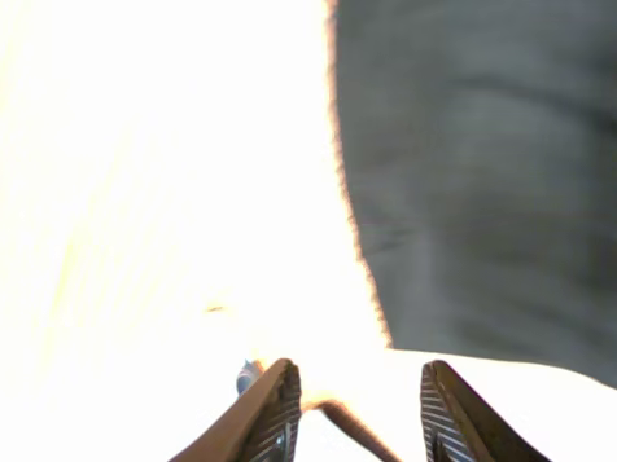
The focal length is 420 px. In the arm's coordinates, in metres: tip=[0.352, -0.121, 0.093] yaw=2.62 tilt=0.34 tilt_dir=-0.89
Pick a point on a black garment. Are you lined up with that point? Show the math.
Black garment: pixel (560, 118)
Going straight down, the gripper lands at: (433, 240)
Gap right in the image ≈ 0.044 m
Gap up in the image ≈ 0.054 m
Image right, in the arm's axes = (cos(yaw), sin(yaw)) = (cos(2.62), sin(2.62)) = (-0.867, 0.498)
Image up, in the arm's axes = (-sin(yaw), cos(yaw)) = (-0.498, -0.867)
Move = gap right × image right + gap up × image up = 0.044 × (-0.867, 0.498) + 0.054 × (-0.498, -0.867) = (-0.065, -0.025) m
Target = tip + move = (0.352, -0.121) + (-0.065, -0.025) = (0.287, -0.146) m
Distance to move = √((-0.065)² + (-0.025)²) = 0.070 m
Lined up (within 0.02 m)? 0.070 ≥ 0.02, so no
